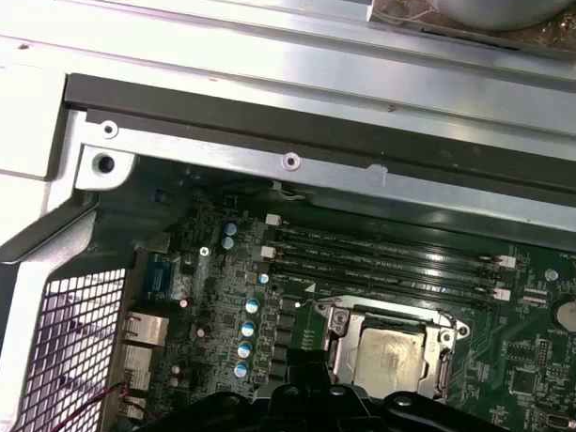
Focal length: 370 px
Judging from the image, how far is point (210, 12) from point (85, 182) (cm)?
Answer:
Approximately 23.0cm
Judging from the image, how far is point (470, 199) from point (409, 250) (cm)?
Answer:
Approximately 15.2cm
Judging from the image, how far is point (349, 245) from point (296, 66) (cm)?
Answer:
Approximately 13.9cm
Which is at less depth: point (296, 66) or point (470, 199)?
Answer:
Point (470, 199)
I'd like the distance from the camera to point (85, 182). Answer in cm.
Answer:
Approximately 10.0cm
